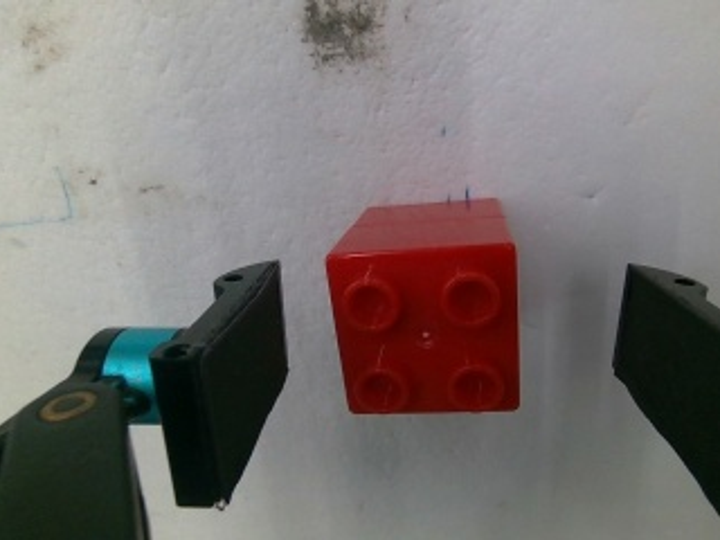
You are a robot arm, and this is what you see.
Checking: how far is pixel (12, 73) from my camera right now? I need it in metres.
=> 0.123
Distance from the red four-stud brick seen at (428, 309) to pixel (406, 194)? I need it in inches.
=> 1.6
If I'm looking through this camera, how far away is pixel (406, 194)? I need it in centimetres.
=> 11.3
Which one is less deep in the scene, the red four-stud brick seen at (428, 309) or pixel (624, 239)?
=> red four-stud brick seen at (428, 309)
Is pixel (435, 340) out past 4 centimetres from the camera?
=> Yep
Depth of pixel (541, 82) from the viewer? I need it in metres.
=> 0.099
